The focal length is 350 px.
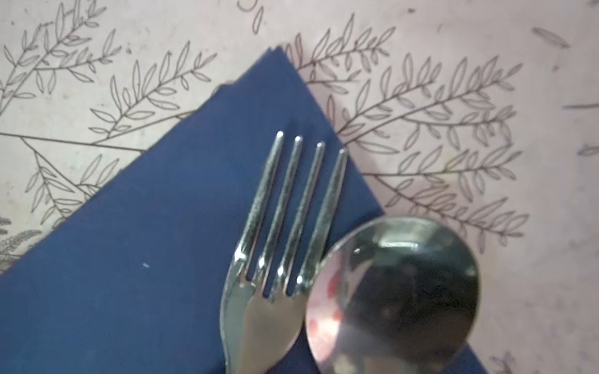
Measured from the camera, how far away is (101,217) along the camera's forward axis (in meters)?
0.095

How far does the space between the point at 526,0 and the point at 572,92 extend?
24mm

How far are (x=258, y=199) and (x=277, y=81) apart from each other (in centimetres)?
3.1

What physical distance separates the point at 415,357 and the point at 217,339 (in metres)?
0.049

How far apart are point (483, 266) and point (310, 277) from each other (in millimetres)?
42

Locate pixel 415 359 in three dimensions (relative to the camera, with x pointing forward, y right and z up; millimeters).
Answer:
(87, 26, -38)

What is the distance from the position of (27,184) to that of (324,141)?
0.094m

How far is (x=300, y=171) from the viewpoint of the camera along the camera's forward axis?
0.314ft

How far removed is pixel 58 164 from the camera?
9.8 cm

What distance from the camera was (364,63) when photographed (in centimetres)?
10.1

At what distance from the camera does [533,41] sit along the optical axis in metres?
0.102

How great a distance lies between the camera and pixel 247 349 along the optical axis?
0.089 metres

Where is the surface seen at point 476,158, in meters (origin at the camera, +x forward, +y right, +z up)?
(0.099, 0.042, 0.006)

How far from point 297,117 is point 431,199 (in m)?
0.039

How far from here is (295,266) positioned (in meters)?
0.092

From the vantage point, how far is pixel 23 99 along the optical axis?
0.100 metres

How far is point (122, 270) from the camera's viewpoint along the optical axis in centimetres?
9.3

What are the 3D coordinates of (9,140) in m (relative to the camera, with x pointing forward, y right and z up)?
(0.099, -0.095, 0.015)
